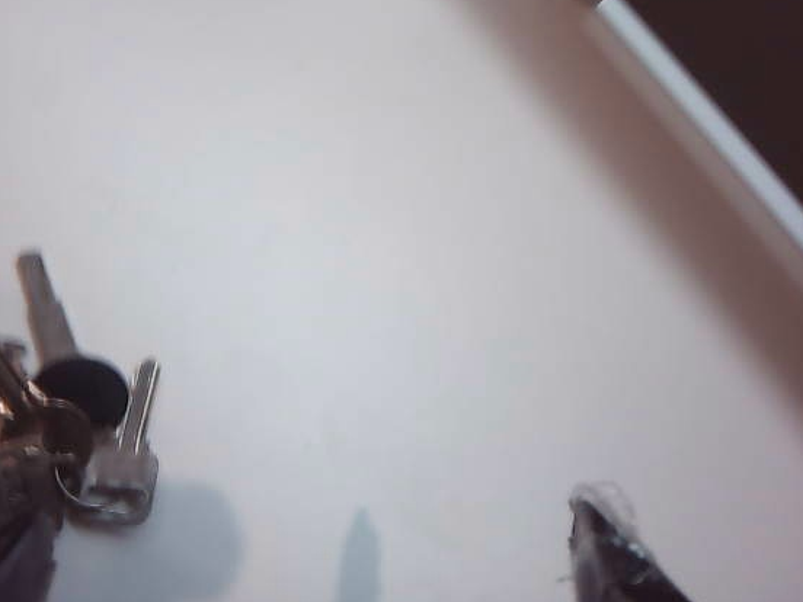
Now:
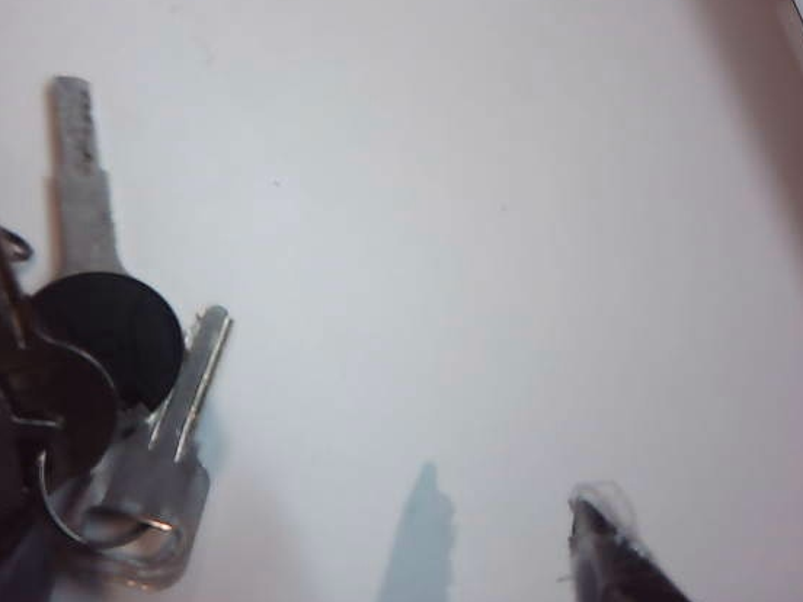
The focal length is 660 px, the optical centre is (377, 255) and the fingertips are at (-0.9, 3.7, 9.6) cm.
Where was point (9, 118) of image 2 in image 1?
out of view
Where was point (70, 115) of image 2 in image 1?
[32, 274]
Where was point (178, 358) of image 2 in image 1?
[124, 393]
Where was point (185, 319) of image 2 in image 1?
[128, 370]
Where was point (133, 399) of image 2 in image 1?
[102, 421]
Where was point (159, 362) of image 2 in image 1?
[114, 400]
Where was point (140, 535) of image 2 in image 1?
[121, 498]
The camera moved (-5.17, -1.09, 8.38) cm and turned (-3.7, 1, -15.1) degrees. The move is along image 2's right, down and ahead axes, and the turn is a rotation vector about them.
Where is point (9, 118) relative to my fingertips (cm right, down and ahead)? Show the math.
Same point in image 1: out of view, so can't triangulate
Estimated depth ≈ 11.8 cm
Right of the camera = (x - centre x) × depth / focal length = (9 - 377) × 11.8 / 660 = -6.6 cm
Down from the camera = (y - centre y) × depth / focal length = (118 - 255) × 11.8 / 660 = -2.4 cm
Offset = (right, down, depth) - fingertips = (-6.6, -2.4, 11.8) - (-0.9, 3.7, 9.6) = (-5.7, -6.1, 2.2) cm
Would the fingertips close on that exact spot? no
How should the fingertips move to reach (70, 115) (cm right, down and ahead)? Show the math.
Same point in image 1: (32, 274)
Lens distortion: small
Without the rotation = (32, 274) rotated by (3.7, -1, 15.1) degrees = (28, 138)
Parallax in x = 28 - 70 = -42 px
Pixels from centre = 28 - 377 = -349 px
Depth = (focal length × move right - pixels from centre × move ahead) / parallax = (660 × (-5.17) - (-349) × 8.38) / (-42) = (-3412.2 - (-2924.62)) / (-42) = -487.58 / (-42) = 11.6 cm
Right of the camera = (x - centre x) × depth / focal length = (70 - 377) × 11.6 / 660 = -5.4 cm
Down from the camera = (y - centre y) × depth / focal length = (115 - 255) × 11.6 / 660 = -2.5 cm
Offset = (right, down, depth) - fingertips = (-5.4, -2.5, 11.6) - (-0.9, 3.7, 9.6) = (-4.5, -6.2, 2.0) cm
Would the fingertips close on that exact spot? no
